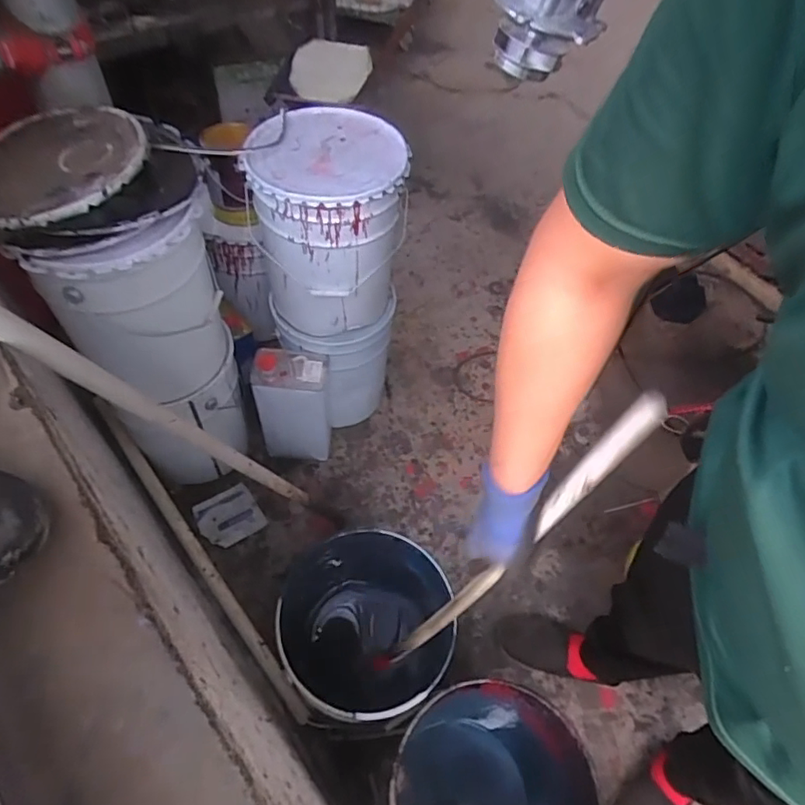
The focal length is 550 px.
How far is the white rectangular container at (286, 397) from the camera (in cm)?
135.1
